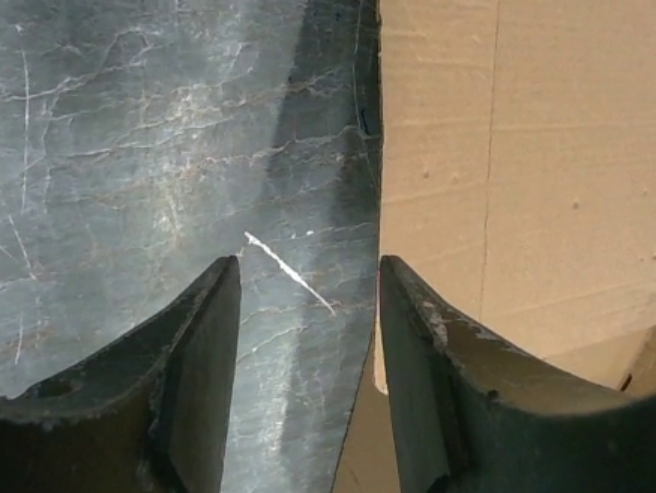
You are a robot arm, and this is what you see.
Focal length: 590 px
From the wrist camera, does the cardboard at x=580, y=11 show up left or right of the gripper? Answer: Right
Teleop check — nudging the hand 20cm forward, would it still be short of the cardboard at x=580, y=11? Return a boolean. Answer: False
